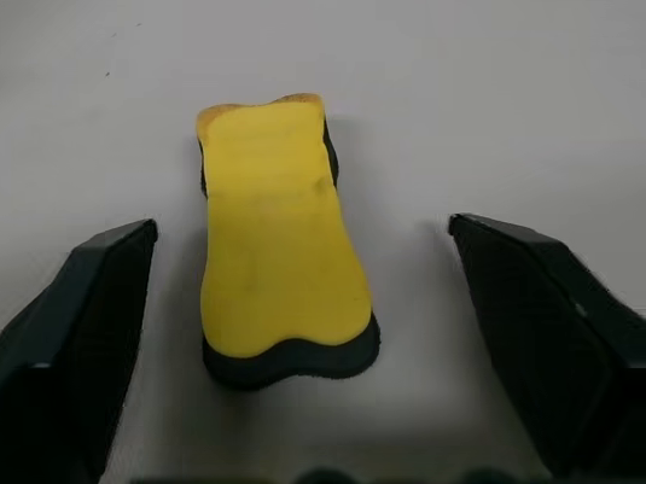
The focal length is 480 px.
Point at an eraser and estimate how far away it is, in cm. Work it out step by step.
Position in the image: (279, 237)
Edges: (206, 251), (346, 233)
Apparent size = √((346 − 206)² + (251 − 233)²) = 141 px
Physical size ≈ 2.8 cm
Distance from the camera = focal length × physical size / apparent size = 480 × 2.8 / 141 = 9.5 cm
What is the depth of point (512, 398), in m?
0.078
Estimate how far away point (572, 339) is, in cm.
6.5
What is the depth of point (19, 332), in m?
0.062
